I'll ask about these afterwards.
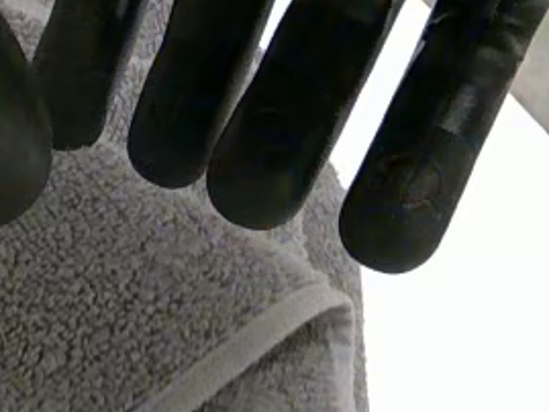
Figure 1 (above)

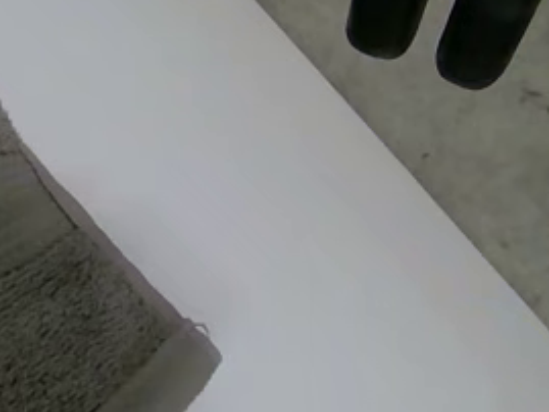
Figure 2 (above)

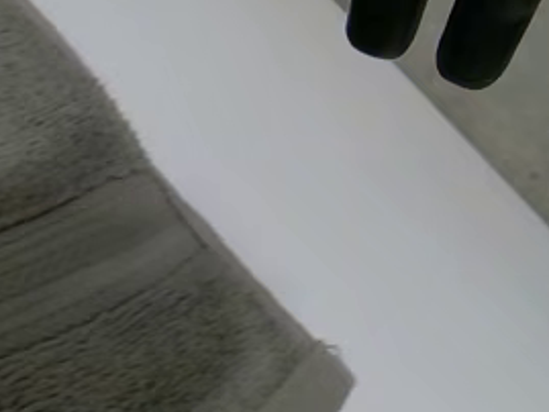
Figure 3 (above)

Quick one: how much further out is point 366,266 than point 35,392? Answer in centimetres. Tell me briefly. About 19.8 centimetres.
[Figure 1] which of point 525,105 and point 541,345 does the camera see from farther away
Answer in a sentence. The more distant is point 525,105.
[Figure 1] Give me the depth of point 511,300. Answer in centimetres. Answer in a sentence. That's 42.1 centimetres.
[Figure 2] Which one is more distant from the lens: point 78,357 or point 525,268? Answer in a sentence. That would be point 525,268.
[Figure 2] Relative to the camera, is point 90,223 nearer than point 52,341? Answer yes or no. no
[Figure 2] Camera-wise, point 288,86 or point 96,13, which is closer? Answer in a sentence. Pretty sure it's point 96,13.
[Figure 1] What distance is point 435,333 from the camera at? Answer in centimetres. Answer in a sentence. Point 435,333 sits about 35.5 centimetres away.
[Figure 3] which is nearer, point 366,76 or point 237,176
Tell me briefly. Should be point 237,176.
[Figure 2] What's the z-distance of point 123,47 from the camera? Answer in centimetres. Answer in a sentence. Its depth is about 43.0 centimetres.
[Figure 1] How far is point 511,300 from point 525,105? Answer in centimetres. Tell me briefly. Roughly 31.2 centimetres in a straight line.
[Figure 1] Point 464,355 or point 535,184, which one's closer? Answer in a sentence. Point 464,355 is closest.
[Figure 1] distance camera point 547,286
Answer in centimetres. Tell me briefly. 46.3 centimetres from the camera.
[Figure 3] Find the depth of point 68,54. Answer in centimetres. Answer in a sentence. That's 29.9 centimetres.
